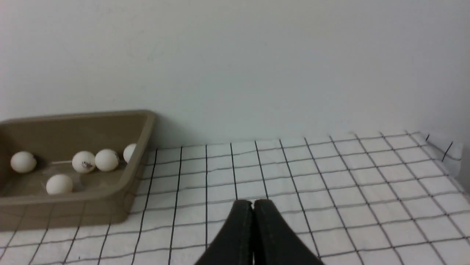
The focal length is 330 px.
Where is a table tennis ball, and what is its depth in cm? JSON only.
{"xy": [23, 163], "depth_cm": 60.4}
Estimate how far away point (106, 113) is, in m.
0.604
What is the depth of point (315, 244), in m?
0.438
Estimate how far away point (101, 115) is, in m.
0.599
